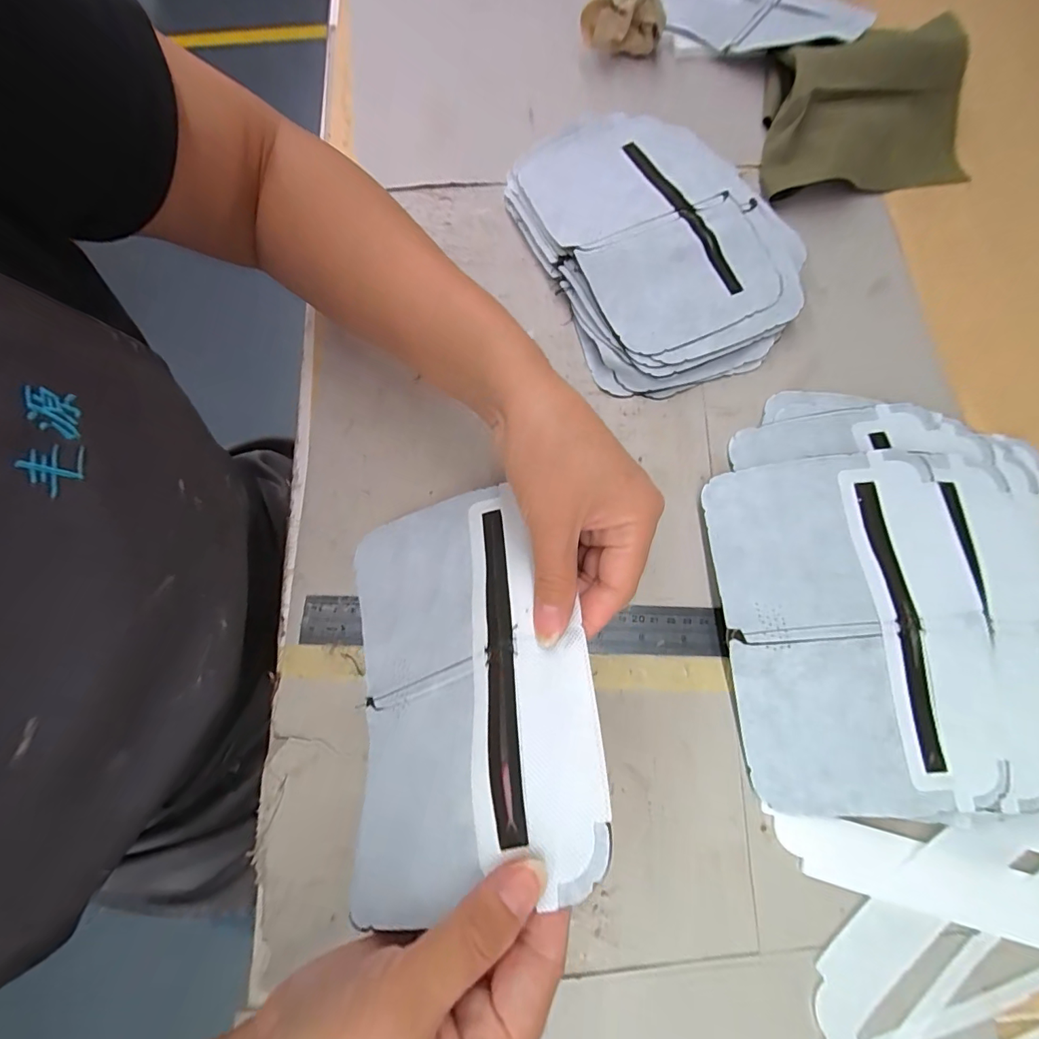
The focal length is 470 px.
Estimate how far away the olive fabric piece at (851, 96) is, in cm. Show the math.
Opposite edges: (764, 107), (958, 107)
Actual span ~ 16.0 cm
Apparent span = 958 - 764 = 194 px
Distance from the camera = focal length * actual span / apparent span = 470 * 16.0 / 194 = 38.8 cm
